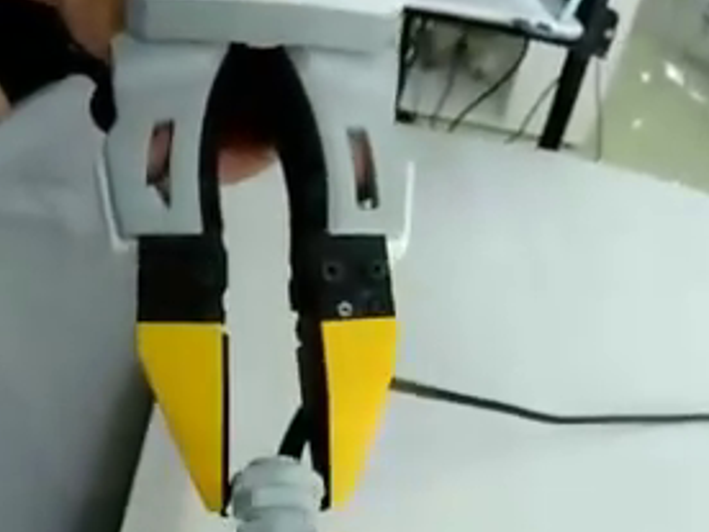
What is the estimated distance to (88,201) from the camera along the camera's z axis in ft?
1.015

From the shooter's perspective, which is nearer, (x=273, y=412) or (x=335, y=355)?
(x=335, y=355)

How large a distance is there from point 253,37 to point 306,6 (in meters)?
0.018

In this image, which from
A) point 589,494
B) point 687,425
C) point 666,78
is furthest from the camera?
point 666,78

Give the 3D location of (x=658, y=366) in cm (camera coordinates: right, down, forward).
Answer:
(26.1, 8.0, 40.4)

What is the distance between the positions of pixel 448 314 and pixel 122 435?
0.247 meters

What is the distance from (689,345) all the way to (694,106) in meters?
3.326

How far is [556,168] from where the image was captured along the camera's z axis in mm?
579

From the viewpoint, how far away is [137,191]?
0.128 meters

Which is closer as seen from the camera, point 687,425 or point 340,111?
point 340,111

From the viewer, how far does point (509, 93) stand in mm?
2125

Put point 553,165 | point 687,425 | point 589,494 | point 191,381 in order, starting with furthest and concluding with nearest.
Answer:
point 553,165
point 687,425
point 589,494
point 191,381

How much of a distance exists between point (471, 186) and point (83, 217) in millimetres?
360

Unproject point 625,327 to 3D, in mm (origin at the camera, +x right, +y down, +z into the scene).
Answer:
(237, 50, 428)

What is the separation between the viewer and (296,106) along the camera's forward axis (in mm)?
150

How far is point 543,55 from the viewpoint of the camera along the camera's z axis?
196.7 centimetres

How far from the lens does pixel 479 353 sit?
15.14 inches

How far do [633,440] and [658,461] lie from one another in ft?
0.091

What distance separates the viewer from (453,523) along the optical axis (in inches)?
11.58

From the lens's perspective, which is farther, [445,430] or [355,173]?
[445,430]

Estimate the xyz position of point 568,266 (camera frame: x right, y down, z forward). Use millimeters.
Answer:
(196, -1, 468)

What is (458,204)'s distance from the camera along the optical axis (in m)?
0.502

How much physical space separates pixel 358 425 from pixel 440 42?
9.011ft
